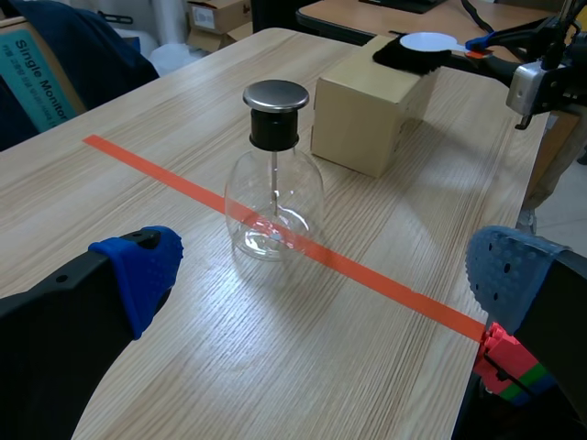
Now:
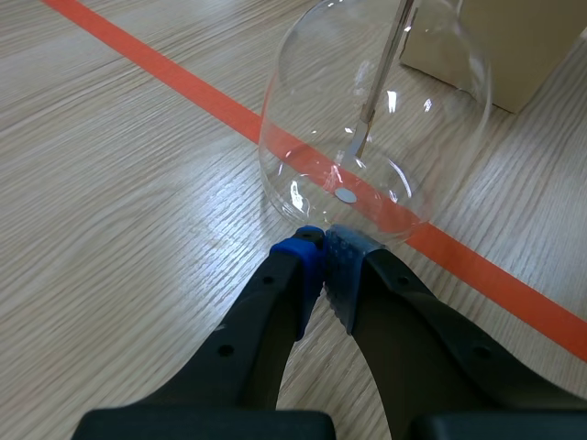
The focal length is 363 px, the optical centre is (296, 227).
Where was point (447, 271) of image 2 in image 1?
[327, 267]
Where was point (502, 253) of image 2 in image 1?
[359, 255]
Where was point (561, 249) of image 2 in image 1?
[392, 249]
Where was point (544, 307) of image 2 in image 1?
[377, 278]
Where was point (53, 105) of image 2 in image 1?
[115, 209]
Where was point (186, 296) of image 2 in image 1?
[197, 293]
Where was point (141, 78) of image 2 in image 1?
[160, 186]
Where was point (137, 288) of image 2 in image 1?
[173, 292]
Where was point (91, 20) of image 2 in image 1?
[126, 156]
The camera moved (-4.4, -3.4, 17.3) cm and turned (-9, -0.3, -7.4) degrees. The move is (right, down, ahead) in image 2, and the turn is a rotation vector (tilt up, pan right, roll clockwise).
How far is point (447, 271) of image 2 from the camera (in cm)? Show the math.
Match in image 1: (327, 267)
Lens distortion: small
Corrected for the turn = (327, 267) rotated by (9, 0.3, 7.4) degrees = (327, 214)
Parallax in x = 327 − 447 = -120 px
Pixels from centre = 327 − 296 = 31 px
Depth = (focal length × move right − pixels from centre × move ahead) ÷ parallax = (363 × (-4.4) − 31 × 17.3) ÷ (-120) = (-1597.2 − 536.3) ÷ (-120) = -2133.5 ÷ (-120) = 17.8 cm
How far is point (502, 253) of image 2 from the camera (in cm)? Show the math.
Match in image 1: (359, 255)
Lens distortion: small
Corrected for the turn = (359, 255) rotated by (9, 0.3, 7.4) degrees = (360, 206)
Parallax in x = 360 − 502 = -142 px
Pixels from centre = 360 − 296 = 64 px
Depth = (focal length × move right − pixels from centre × move ahead) ÷ parallax = (363 × (-4.4) − 64 × 17.3) ÷ (-142) = (-1597.2 − 1107.2) ÷ (-142) = -2704.4 ÷ (-142) = 19.0 cm
